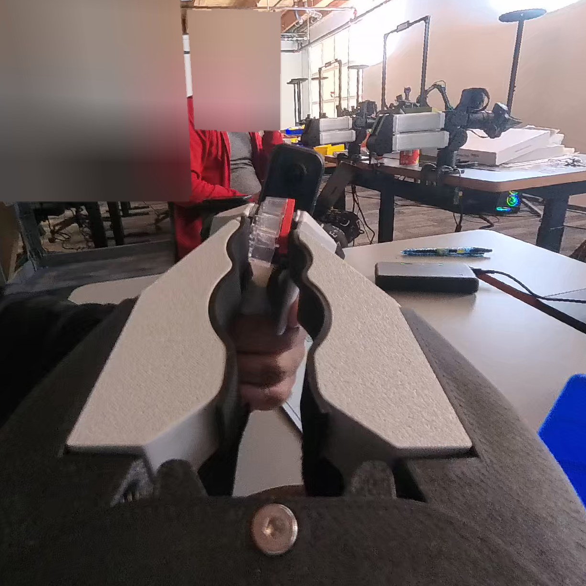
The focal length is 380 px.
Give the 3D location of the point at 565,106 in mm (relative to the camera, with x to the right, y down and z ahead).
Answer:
(2654, -1856, 3780)

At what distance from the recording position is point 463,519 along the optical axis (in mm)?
60

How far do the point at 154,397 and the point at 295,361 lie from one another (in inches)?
7.32

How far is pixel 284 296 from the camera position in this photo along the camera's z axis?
0.203 metres

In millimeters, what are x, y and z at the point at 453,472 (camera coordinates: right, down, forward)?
(25, 28, 65)

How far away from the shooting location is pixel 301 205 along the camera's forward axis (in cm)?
30.3

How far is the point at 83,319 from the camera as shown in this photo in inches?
13.16

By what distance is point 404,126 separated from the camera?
49.49 inches

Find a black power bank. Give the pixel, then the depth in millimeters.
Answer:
[427, 277], 519 millimeters

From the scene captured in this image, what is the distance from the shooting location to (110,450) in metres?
0.064

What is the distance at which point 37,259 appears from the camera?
2.245 metres

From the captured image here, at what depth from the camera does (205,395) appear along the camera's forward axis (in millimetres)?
73

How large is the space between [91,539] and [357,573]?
0.110ft
